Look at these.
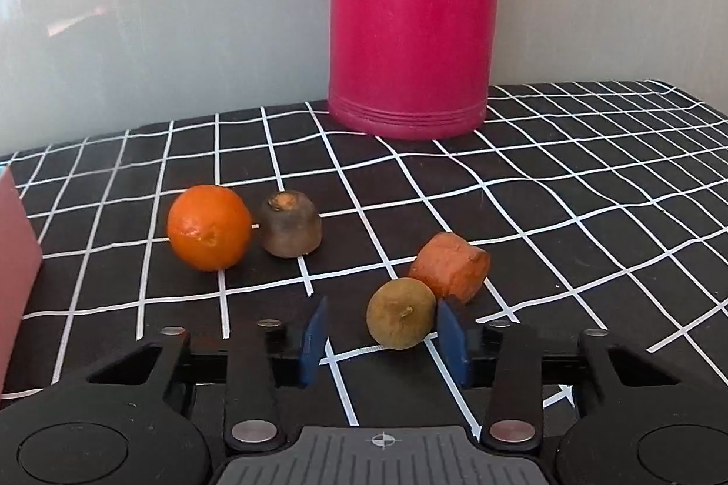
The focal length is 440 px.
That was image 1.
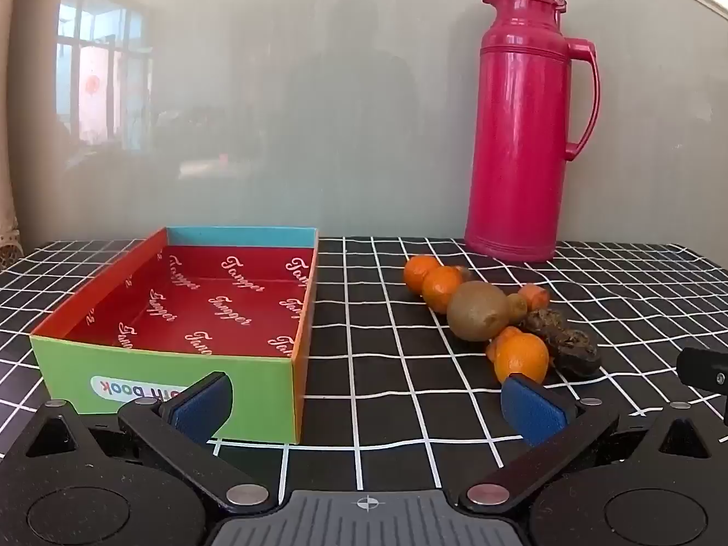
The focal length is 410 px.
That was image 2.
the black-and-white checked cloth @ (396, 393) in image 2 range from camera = 26 cm
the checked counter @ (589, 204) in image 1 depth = 26 cm
